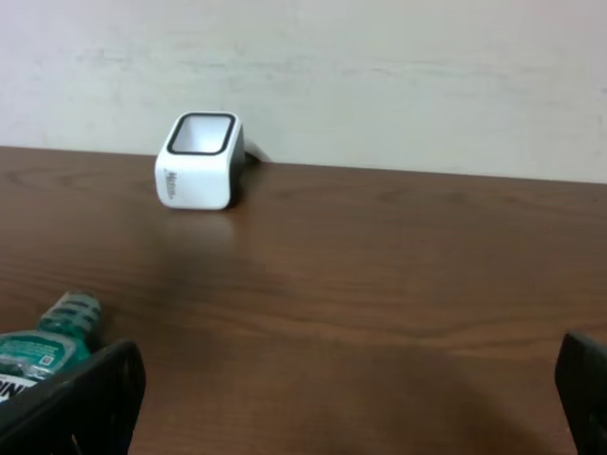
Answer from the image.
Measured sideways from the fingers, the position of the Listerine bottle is 0.20 m to the left.
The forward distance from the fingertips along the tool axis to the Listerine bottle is 0.11 m.
